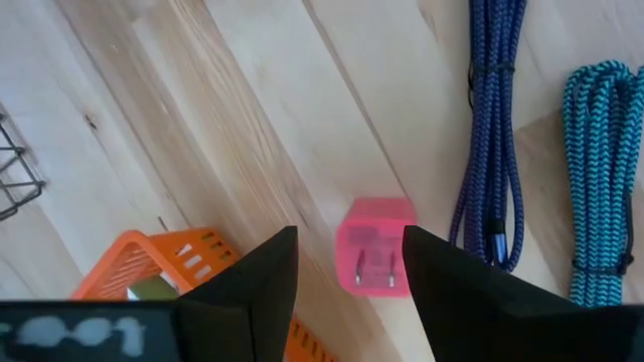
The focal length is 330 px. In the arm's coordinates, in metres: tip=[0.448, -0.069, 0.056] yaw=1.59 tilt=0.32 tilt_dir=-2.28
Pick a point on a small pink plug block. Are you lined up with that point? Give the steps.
Small pink plug block: pixel (374, 250)
Going straight down, the gripper lands at: (364, 221)
Offset right in the picture ≈ 0.005 m
Offset up in the picture ≈ -0.012 m
Picture right, in the arm's axes = (cos(yaw), sin(yaw)) = (cos(1.59), sin(1.59)) = (-0.019, 1.000)
Picture up, in the arm's axes = (-sin(yaw), cos(yaw)) = (-1.000, -0.019)
Move = offset right * picture right + offset up * picture up = 0.005 * (-0.019, 1.000) + (-0.012) * (-1.000, -0.019) = (0.012, 0.005) m
Goal = tip + move = (0.448, -0.069) + (0.012, 0.005) = (0.460, -0.064) m
Length of the move = sqrt(0.012^2 + 0.005^2) = 0.013 m
Lined up (within 0.02 m)? 0.013 < 0.02, so yes
